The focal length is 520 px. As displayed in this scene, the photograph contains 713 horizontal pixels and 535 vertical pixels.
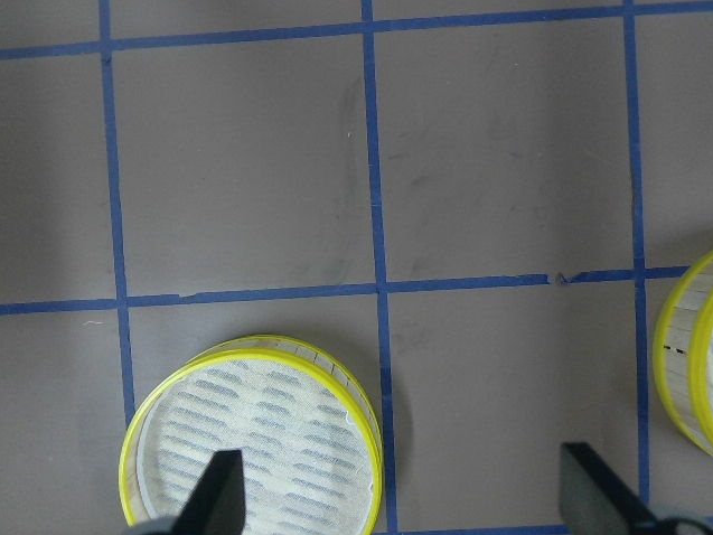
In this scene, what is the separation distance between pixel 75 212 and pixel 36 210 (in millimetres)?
38

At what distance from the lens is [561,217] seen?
1.560ft

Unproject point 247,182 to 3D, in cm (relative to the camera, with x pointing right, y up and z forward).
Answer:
(-10.1, 7.9, 48.3)

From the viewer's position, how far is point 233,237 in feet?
1.595

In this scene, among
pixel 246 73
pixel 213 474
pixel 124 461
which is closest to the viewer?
pixel 213 474

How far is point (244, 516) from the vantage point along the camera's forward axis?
14.8 cm

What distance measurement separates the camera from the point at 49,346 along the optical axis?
49.7 cm

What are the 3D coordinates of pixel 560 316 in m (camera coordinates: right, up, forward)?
(0.190, -0.045, 0.480)

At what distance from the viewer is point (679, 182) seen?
18.50 inches

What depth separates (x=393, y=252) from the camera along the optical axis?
48.2 cm

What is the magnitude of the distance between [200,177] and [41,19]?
20.8 cm

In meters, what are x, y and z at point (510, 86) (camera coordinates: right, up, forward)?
(0.141, 0.166, 0.470)

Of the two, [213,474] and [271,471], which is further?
[271,471]

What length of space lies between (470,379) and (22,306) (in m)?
0.431

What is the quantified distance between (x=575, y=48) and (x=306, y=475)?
458mm

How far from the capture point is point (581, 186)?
1.553 feet

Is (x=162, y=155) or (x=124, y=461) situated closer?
(x=124, y=461)

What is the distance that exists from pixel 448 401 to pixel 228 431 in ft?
0.668

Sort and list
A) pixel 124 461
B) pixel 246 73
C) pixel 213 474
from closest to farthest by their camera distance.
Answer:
pixel 213 474 < pixel 124 461 < pixel 246 73

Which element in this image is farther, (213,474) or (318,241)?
(318,241)

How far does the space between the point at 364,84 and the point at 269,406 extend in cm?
30.6

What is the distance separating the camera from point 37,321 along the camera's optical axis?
0.496 m

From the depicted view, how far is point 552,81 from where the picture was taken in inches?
18.46
